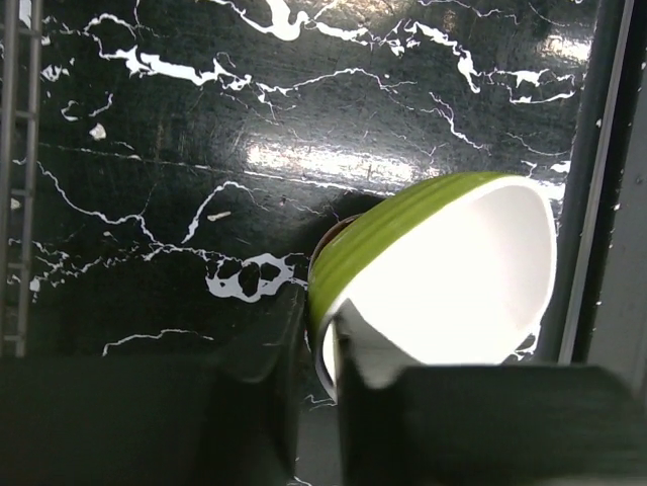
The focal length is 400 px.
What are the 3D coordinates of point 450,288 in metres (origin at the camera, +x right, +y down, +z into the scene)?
(0.054, 0.018, 0.168)

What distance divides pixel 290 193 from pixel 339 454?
15.0cm

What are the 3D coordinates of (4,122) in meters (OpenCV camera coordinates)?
(-0.140, -0.054, 0.170)

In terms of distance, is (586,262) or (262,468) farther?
(586,262)

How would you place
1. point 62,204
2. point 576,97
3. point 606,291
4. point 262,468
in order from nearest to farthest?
point 262,468 < point 62,204 < point 576,97 < point 606,291

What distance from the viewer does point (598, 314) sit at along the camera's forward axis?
0.830ft

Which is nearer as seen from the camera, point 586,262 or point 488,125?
point 488,125

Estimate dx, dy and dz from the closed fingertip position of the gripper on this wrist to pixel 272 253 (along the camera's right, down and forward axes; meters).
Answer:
(-0.025, -0.016, 0.053)

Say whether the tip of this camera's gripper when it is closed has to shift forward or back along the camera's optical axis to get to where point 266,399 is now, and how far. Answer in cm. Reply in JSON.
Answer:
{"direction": "back", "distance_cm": 9.5}

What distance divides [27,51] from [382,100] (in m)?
0.163

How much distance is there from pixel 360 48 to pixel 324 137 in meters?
0.049

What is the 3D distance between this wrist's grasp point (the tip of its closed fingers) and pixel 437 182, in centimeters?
5.9

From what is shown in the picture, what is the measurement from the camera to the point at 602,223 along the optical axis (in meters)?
0.248

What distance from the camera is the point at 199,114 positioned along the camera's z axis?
0.187 metres

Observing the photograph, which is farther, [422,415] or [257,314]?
[257,314]

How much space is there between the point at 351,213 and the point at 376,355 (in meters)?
0.133

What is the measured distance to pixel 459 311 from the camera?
171 millimetres

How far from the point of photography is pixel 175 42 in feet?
0.592

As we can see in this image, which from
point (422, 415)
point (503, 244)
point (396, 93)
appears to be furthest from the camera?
point (396, 93)

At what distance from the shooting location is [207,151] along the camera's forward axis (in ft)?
0.622

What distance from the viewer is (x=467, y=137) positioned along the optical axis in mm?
218

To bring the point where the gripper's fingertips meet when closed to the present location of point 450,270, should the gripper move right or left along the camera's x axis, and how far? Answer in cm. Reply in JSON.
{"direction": "right", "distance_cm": 5.5}

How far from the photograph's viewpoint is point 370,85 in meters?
0.203

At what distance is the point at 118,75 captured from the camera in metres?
0.177

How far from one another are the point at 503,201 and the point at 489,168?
9.3cm

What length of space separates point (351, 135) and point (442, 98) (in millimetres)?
55

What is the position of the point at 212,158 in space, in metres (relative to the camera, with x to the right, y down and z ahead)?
(-0.054, -0.043, 0.190)
